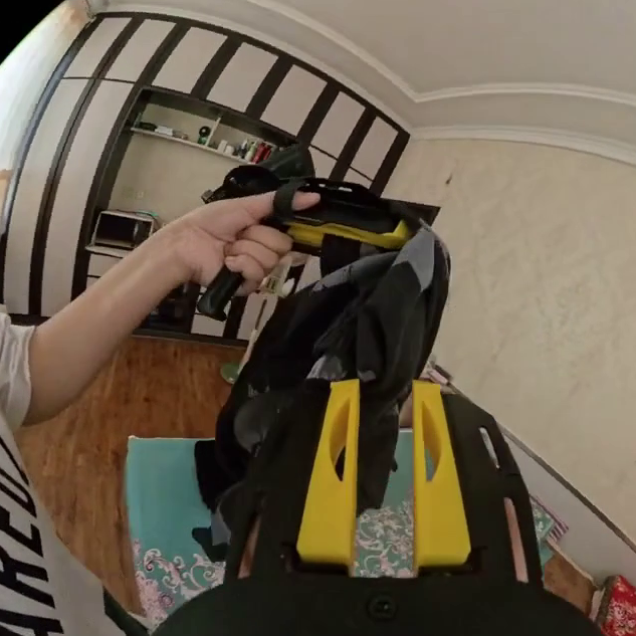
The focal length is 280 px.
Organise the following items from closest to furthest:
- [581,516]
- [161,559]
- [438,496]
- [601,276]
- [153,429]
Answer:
[438,496] → [161,559] → [581,516] → [601,276] → [153,429]

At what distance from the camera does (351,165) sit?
10.478ft

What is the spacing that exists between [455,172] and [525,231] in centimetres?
114.5

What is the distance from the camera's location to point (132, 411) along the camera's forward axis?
6.105ft

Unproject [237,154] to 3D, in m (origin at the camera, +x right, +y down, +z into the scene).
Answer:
(-0.943, -1.832, 2.945)

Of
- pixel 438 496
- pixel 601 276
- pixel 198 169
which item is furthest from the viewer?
pixel 198 169

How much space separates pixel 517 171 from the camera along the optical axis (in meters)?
1.998

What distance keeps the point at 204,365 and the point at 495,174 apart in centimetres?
338.8

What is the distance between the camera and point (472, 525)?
4.8 centimetres

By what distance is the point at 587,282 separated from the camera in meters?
1.354

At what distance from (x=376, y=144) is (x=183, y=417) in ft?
11.554

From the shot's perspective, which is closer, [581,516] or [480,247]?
[581,516]

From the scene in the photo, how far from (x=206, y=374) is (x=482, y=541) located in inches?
115.26

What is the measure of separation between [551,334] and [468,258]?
100.0 cm

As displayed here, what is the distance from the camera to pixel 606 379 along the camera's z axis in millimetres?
1102

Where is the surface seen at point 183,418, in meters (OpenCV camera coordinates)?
(-1.076, 0.710, 2.008)

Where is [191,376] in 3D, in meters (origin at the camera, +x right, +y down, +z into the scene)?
(-1.230, 0.496, 2.582)

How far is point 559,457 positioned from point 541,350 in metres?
0.760

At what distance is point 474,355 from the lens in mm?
1972

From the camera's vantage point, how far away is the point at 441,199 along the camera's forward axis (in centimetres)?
268.3

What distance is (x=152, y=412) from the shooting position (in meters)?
1.937

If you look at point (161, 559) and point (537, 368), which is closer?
point (161, 559)

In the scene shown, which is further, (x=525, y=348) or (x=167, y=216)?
(x=167, y=216)
